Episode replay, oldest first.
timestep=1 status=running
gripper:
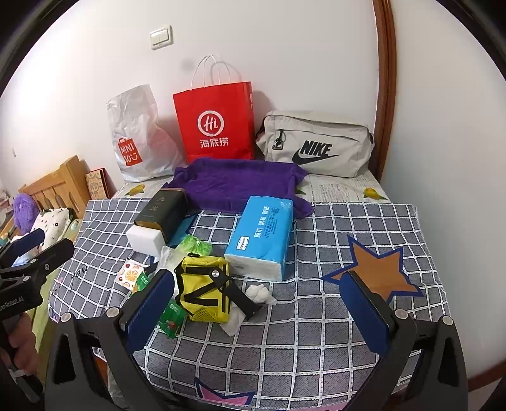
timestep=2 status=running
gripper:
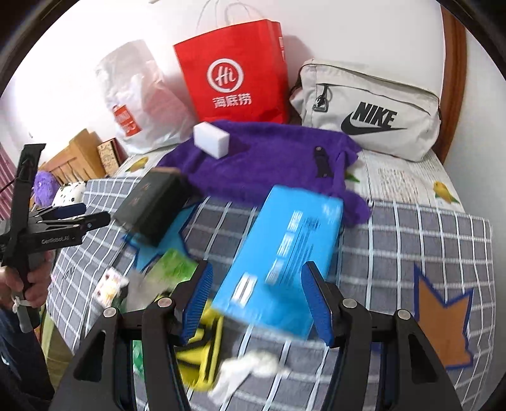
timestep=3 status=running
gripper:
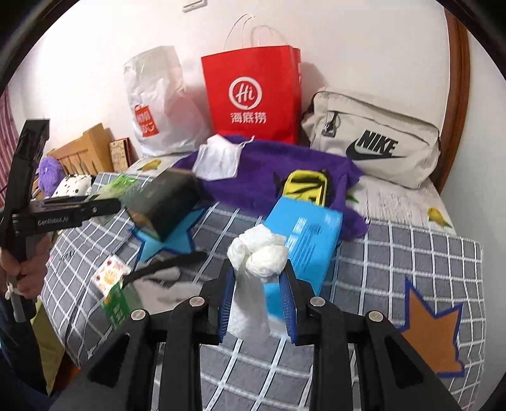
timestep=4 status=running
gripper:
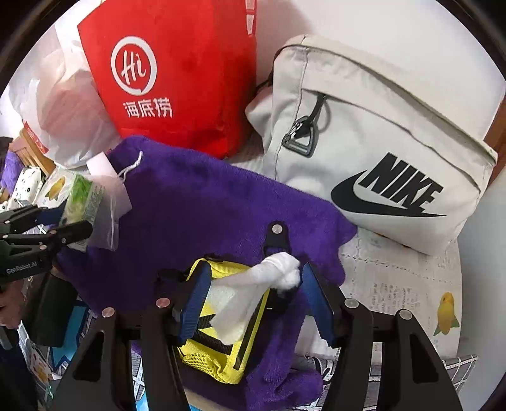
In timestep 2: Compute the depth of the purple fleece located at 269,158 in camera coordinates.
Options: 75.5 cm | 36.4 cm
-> 36.4 cm
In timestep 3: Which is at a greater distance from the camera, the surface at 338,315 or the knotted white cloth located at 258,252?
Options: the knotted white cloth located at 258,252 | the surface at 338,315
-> the knotted white cloth located at 258,252
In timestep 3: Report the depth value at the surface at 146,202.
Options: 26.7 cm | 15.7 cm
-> 26.7 cm
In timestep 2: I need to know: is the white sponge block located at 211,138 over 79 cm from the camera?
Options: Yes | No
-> No
